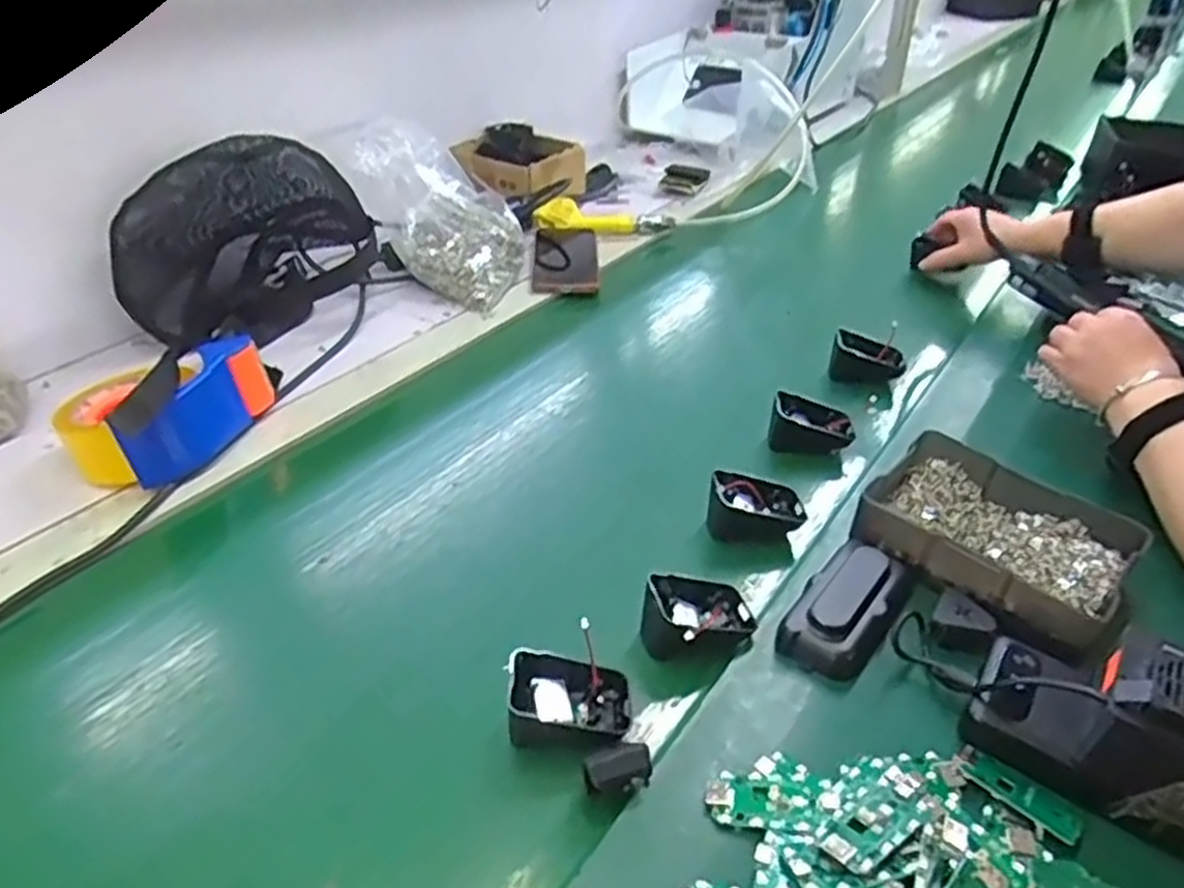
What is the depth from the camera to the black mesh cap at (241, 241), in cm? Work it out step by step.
Edges: (109, 235), (373, 235)
Physical size across the view ~ 27.3 cm
Size in the image = 373 - 109 = 264 px
Focal length ~ 810 px
Depth = focal length * physical size / size in the image = 810 * 27.3 / 264 = 83.8 cm
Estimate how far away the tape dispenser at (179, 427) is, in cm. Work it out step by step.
Edges: (70, 457), (268, 377)
Physical size across the view ~ 17.6 cm
Size in the image = sqrt((268 - 70)**2 + (457 - 377)**2) = 214 px
Depth = focal length * physical size / size in the image = 810 * 17.6 / 214 = 66.6 cm
